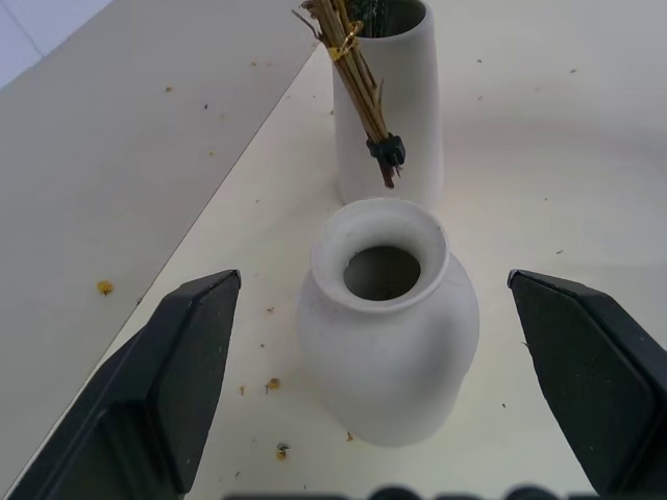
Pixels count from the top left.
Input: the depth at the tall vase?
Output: Depth: 8.9 inches.
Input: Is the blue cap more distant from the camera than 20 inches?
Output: This image doesn't seem to have a blue cap in it.
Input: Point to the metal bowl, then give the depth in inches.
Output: I don't see a metal bowl.
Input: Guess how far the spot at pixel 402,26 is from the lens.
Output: The camera is 8.6 inches from the spot at pixel 402,26.
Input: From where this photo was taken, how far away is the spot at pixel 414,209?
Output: I'd estimate 5.4 inches.
